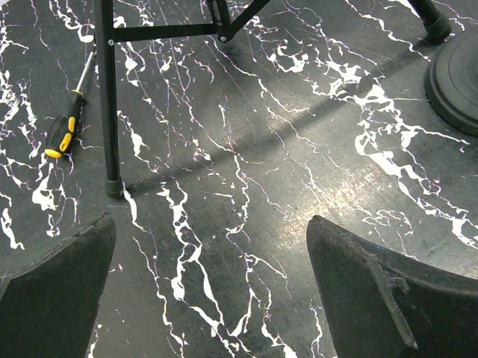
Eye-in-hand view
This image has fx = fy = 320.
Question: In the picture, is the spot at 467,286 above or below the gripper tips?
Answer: In the picture, the spot at 467,286 is below the gripper tips.

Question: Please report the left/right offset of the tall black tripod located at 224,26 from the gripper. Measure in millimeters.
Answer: Approximately 12 millimeters to the right.

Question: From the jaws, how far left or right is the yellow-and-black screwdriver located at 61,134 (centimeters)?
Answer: From here, 17.1 centimeters to the left.

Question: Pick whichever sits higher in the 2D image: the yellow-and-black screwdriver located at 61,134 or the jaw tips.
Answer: The yellow-and-black screwdriver located at 61,134 is higher in the 2D image.

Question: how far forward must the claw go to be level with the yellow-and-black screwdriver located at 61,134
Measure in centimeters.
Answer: 19.1 centimeters more.

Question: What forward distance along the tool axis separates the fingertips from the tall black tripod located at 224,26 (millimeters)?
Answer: Estimated 254 millimeters.

